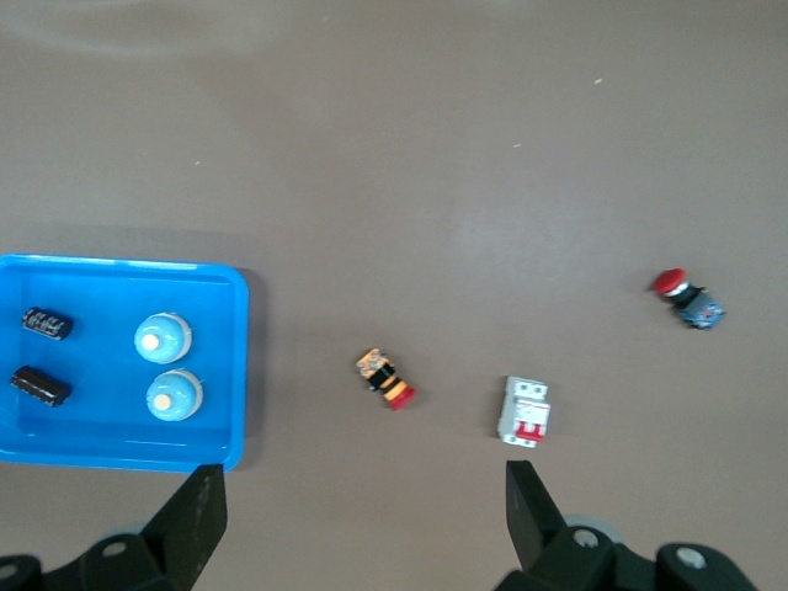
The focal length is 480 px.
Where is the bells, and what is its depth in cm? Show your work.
Location: (164, 339)
Endpoints: (163, 313), (163, 363)
Size in pixels = 363 - 313 = 50 px
Real size: about 6.3 cm
Depth = focal length * real size / size in pixels = 480 * 6.3 / 50 = 60.5 cm
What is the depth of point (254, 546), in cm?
62.9
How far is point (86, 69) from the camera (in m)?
0.60
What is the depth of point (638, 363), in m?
0.60
